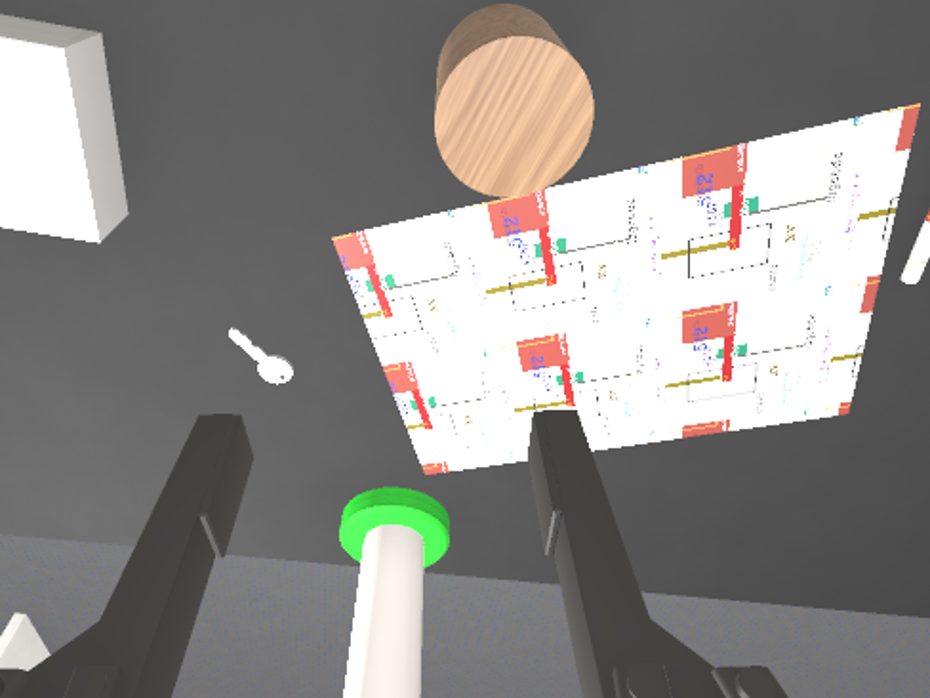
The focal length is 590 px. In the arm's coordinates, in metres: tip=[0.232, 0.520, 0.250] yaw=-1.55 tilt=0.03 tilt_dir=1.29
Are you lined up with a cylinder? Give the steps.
Cylinder: at (509, 103)
Spot straight below the gripper: (421, 133)
Offset right in the picture ≈ 0.036 m
Offset up in the picture ≈ 0.035 m
Picture right, in the arm's axes = (cos(yaw), sin(yaw)) = (cos(-1.55), sin(-1.55)) = (0.021, -1.000)
Picture up, in the arm's axes = (-sin(yaw), cos(yaw)) = (1.000, 0.021)
Move = offset right × picture right + offset up × picture up = 0.036 × (0.021, -1.000) + 0.035 × (1.000, 0.021) = (0.036, -0.035) m
Goal = tip + move = (0.232, 0.520) + (0.036, -0.035) = (0.268, 0.485) m
Length of the move = √(0.036² + (-0.035)²) = 0.050 m
Lined up (within 0.02 m)? 0.050 ≥ 0.02, so no
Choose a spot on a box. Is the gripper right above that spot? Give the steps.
Box: at (35, 123)
Spot straight below the gripper: (421, 133)
Offset right in the picture ≈ -0.172 m
Offset up in the picture ≈ 0.019 m
Picture right, in the arm's axes = (cos(yaw), sin(yaw)) = (cos(-1.55), sin(-1.55)) = (0.021, -1.000)
Picture up, in the arm's axes = (-sin(yaw), cos(yaw)) = (1.000, 0.021)
Move = offset right × picture right + offset up × picture up = -0.172 × (0.021, -1.000) + 0.019 × (1.000, 0.021) = (0.015, 0.172) m
Goal = tip + move = (0.232, 0.520) + (0.015, 0.172) = (0.247, 0.692) m
Length of the move = √(0.015² + 0.172²) = 0.173 m
Lined up (within 0.02 m)? 0.173 ≥ 0.02, so no
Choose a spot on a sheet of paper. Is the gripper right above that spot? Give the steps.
Sheet of paper: at (639, 296)
Spot straight below the gripper: (421, 133)
Offset right in the picture ≈ 0.128 m
Offset up in the picture ≈ -0.097 m
Picture right, in the arm's axes = (cos(yaw), sin(yaw)) = (cos(-1.55), sin(-1.55)) = (0.021, -1.000)
Picture up, in the arm's axes = (-sin(yaw), cos(yaw)) = (1.000, 0.021)
Move = offset right × picture right + offset up × picture up = 0.128 × (0.021, -1.000) + (-0.097) × (1.000, 0.021) = (-0.094, -0.130) m
Goal = tip + move = (0.232, 0.520) + (-0.094, -0.130) = (0.138, 0.390) m
Length of the move = √((-0.094)² + (-0.130)²) = 0.160 m
Lined up (within 0.02 m)? 0.160 ≥ 0.02, so no
